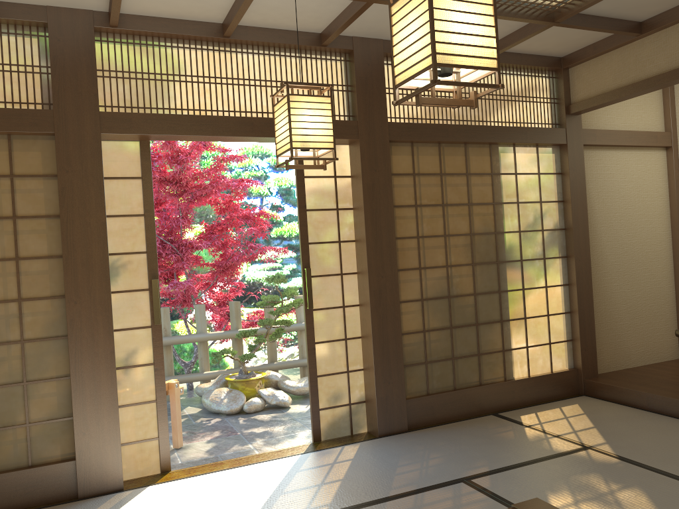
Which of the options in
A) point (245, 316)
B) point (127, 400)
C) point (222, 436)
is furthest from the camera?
point (245, 316)

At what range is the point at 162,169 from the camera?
20.5 ft

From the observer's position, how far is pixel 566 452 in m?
3.80

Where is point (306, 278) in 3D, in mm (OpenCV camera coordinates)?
(-242, 179, 4338)

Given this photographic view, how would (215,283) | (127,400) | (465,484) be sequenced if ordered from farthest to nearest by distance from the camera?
(215,283) > (127,400) > (465,484)

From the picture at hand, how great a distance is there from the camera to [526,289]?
5081mm

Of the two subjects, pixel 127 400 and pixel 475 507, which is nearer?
pixel 475 507

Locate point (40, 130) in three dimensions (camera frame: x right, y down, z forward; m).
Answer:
(-1.80, -0.75, 3.53)

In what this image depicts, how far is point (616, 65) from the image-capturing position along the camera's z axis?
4.77m

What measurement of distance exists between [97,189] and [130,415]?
1.49 metres

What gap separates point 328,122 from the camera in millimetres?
2703

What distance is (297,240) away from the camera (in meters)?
10.8

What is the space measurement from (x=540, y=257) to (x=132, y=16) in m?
3.72

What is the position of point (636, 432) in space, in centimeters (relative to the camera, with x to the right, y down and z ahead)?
(207, 124, 410)

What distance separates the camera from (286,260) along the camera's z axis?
10.7 m

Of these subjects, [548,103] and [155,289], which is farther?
[548,103]

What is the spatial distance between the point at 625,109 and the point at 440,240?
2.44m

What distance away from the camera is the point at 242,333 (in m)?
6.21

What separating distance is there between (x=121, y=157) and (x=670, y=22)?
13.1 feet

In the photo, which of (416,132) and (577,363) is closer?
(416,132)

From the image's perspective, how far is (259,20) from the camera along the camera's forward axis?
3.98 m

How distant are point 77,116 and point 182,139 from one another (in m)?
0.66

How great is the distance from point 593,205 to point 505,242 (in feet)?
3.48
